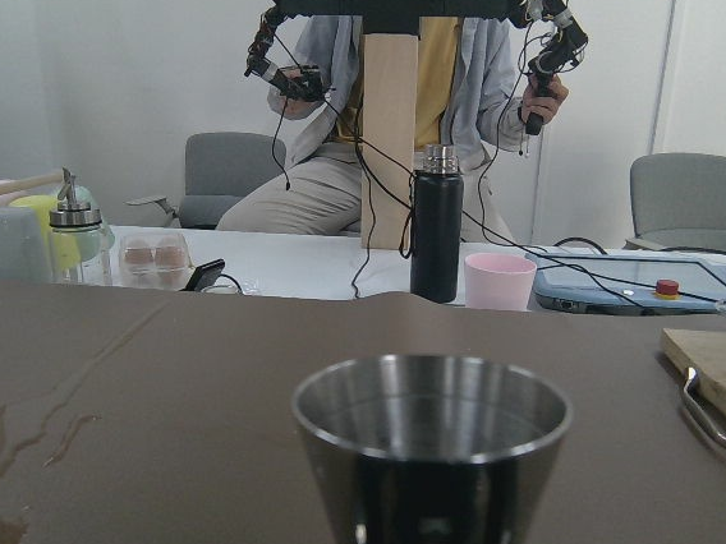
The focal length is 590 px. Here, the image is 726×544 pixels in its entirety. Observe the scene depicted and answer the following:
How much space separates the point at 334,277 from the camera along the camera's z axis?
3.204 ft

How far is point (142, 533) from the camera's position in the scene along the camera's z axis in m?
0.27

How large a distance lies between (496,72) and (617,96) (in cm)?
103.5

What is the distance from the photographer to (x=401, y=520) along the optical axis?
17.2 centimetres

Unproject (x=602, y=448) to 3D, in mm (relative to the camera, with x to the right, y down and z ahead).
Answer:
(136, 101, 336)

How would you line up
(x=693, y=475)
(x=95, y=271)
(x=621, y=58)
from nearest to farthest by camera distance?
(x=693, y=475)
(x=95, y=271)
(x=621, y=58)

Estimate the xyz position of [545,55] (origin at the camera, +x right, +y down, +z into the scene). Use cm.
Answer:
(34.5, -41.1, 112.2)

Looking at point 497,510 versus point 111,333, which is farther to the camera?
point 111,333

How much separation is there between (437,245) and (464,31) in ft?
2.65

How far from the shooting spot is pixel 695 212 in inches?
76.81

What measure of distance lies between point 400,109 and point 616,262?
467mm

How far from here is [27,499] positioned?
0.29 metres

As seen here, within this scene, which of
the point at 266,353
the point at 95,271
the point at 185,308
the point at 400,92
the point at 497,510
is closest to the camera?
the point at 497,510

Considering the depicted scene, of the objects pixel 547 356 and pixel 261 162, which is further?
pixel 261 162

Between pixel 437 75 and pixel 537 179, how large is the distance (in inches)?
42.72

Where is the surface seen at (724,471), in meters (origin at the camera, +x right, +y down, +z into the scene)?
(0.194, 0.108, 0.317)

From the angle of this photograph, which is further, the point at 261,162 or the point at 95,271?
the point at 261,162

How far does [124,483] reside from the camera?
0.987 feet

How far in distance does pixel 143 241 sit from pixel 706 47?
2230mm

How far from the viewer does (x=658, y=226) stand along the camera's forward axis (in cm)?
193.4

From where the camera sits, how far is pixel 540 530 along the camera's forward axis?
0.27 metres

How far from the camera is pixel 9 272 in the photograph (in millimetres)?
643

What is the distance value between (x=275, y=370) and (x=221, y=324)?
0.330 feet
